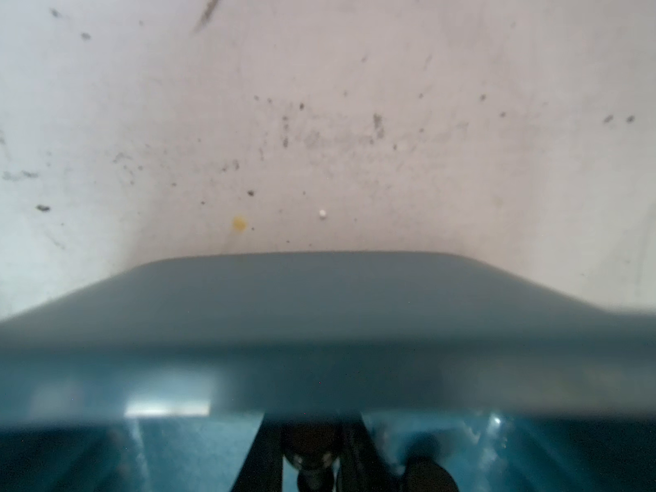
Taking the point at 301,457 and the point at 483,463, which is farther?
the point at 483,463

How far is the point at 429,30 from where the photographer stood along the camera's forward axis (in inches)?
2.88

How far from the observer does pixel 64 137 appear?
0.238 ft

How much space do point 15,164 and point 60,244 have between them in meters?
0.023

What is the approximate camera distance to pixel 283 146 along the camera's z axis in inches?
3.03

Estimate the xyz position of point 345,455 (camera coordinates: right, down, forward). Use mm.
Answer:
(4, 48, 65)

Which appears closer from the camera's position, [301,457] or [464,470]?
[301,457]

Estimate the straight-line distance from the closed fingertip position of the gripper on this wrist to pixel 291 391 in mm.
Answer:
68

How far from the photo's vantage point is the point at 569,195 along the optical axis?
0.085 metres

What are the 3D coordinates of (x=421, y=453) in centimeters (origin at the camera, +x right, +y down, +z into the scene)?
(3.5, 7.2, 10.2)

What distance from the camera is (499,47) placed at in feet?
0.247

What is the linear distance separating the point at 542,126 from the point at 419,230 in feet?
0.133

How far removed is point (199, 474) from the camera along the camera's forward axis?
0.098 m

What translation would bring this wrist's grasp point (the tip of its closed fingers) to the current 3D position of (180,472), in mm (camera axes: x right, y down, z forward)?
(-49, 25, 6)

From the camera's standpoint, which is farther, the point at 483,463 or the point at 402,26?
the point at 483,463

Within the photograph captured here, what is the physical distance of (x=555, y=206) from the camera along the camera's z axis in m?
0.086

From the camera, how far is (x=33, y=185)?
2.94 inches

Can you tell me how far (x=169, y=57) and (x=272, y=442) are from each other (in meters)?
0.096

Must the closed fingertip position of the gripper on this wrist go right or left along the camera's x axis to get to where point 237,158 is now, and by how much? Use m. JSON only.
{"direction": "left", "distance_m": 0.019}

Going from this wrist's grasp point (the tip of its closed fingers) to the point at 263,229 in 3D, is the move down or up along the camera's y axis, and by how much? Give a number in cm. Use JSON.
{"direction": "up", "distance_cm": 6.0}

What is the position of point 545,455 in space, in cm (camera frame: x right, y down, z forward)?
(6.6, 6.0, 8.5)

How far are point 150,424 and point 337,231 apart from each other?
92 millimetres

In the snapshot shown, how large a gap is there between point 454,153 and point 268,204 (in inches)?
2.13

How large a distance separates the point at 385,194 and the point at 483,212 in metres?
0.030

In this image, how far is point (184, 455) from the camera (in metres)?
0.095
